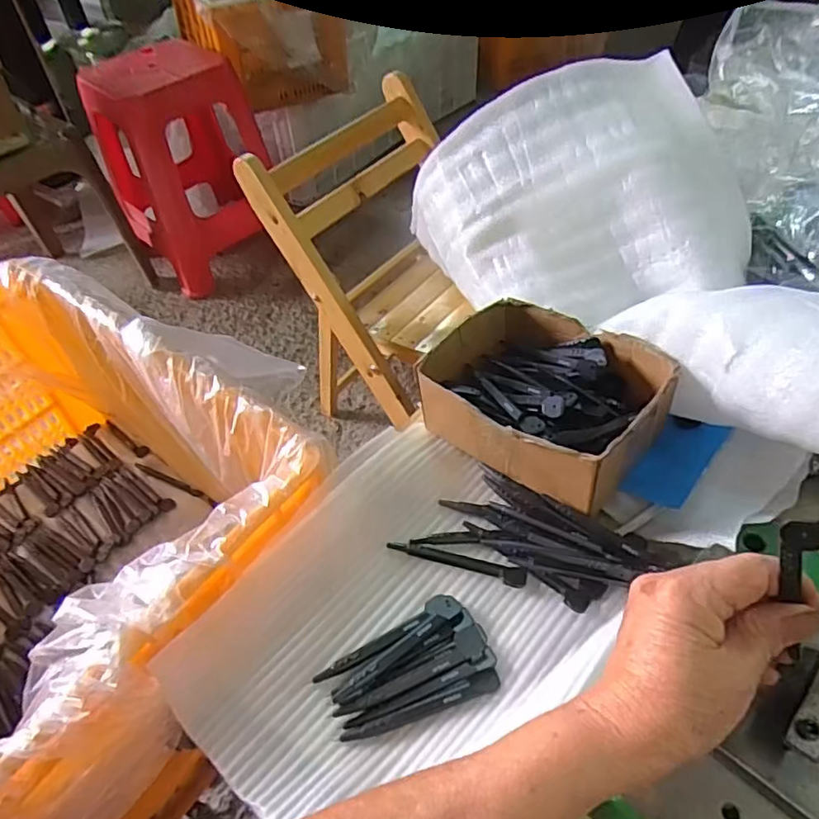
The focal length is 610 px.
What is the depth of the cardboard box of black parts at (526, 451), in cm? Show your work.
Endpoints: (441, 341), (649, 446)
Physical size ≈ 18.1 cm
Size in the image = √((649 − 441)² + (446 − 341)²) = 233 px
Distance = focal length × physical size / size in the image = 610 × 18.1 / 233 = 47.4 cm
